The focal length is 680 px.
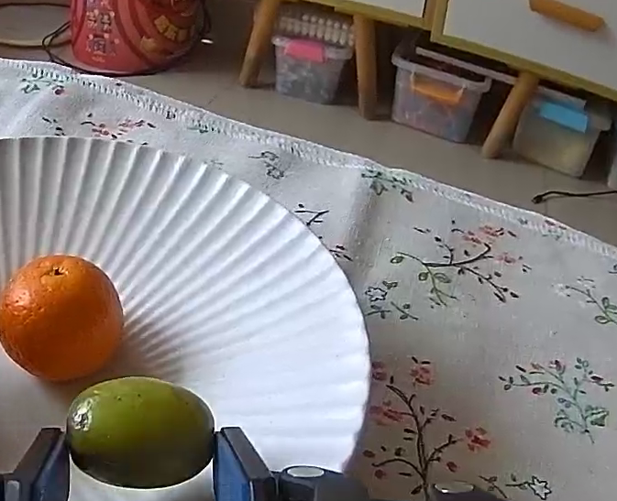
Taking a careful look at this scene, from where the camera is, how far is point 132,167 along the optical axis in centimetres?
26.2

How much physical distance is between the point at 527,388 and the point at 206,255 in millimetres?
137

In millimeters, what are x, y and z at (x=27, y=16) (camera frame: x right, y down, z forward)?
(-598, -530, 1357)

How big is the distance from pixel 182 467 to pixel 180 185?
0.143 m

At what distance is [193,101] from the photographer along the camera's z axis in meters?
1.151

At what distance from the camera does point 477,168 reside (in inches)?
44.04

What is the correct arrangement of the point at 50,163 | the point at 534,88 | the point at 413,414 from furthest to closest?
1. the point at 534,88
2. the point at 50,163
3. the point at 413,414

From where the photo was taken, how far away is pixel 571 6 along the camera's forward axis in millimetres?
945

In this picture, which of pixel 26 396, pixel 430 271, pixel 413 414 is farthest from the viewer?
pixel 430 271

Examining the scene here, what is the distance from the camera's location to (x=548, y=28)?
0.977m

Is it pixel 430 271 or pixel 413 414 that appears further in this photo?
pixel 430 271

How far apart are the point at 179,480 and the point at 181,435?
0.43 inches

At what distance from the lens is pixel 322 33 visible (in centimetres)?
113.4

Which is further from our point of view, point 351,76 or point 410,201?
point 351,76

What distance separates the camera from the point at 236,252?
0.239 metres

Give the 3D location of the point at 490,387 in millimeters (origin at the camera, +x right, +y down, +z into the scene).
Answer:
(72, 51, 255)

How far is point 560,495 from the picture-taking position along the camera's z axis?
22.0cm

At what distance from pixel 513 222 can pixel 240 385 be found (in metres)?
0.213

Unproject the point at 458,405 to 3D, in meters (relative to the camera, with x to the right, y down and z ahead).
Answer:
(0.057, 0.055, 0.244)

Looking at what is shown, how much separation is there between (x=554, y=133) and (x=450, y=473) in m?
1.017

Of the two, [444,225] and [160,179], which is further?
[444,225]

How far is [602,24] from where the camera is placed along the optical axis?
94.3 centimetres

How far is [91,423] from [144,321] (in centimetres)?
10.0
